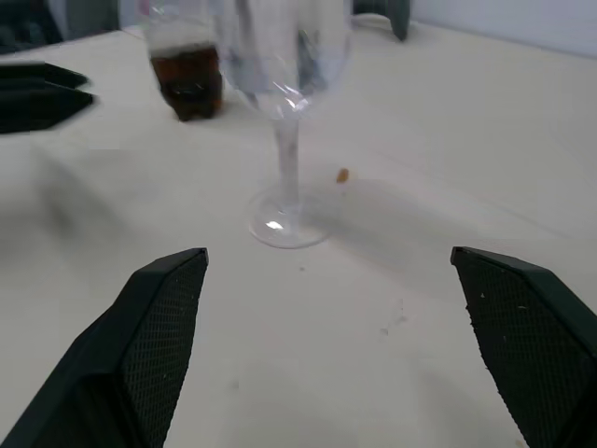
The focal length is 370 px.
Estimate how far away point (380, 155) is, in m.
0.337
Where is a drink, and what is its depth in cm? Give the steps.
Location: (187, 70)
Edges: (182, 47), (194, 117)
Apparent span = √((194 - 182)² + (117 - 47)²) = 71 px
Actual span ≈ 7.0 cm
Depth = focal length · actual span / apparent span = 370 · 7.0 / 71 = 36.5 cm
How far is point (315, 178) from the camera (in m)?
0.313
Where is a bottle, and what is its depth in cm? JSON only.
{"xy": [179, 32], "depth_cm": 34.3}
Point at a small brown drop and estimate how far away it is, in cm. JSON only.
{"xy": [342, 176], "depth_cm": 31.4}
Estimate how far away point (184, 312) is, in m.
0.083
